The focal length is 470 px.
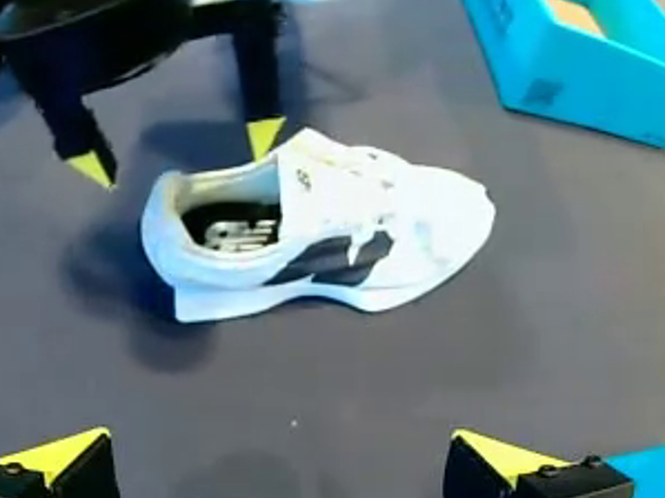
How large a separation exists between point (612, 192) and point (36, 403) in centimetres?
64.7

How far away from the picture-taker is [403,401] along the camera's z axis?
0.355 meters

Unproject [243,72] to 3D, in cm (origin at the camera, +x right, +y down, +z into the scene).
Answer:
(-4.2, -8.8, 21.7)

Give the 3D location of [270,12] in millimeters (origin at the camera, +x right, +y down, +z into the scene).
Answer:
(-25, -105, 188)

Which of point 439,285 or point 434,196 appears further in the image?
point 439,285

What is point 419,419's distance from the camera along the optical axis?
350mm

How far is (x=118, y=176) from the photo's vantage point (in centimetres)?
41.4

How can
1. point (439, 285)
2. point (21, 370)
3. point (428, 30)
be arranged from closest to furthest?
point (21, 370) < point (439, 285) < point (428, 30)

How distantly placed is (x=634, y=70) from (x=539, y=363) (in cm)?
37.0

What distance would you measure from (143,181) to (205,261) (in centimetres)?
16.9

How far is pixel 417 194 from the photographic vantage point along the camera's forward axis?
1.215ft

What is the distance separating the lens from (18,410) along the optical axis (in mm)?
299

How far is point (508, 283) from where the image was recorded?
421mm

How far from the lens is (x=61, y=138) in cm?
22.2

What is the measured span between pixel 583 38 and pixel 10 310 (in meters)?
0.634

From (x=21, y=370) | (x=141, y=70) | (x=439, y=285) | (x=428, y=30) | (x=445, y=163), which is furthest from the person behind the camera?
(x=428, y=30)

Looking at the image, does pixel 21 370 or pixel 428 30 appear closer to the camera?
pixel 21 370

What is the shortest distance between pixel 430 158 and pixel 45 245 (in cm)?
38.8

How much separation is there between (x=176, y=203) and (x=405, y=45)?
16.17 inches

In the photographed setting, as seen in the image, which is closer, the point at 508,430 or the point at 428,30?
the point at 508,430

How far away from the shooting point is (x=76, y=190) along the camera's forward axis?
0.401 m

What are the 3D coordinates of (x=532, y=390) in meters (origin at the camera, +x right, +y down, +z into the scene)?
(0.179, 0.121, 0.374)

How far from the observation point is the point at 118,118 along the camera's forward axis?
0.447 m
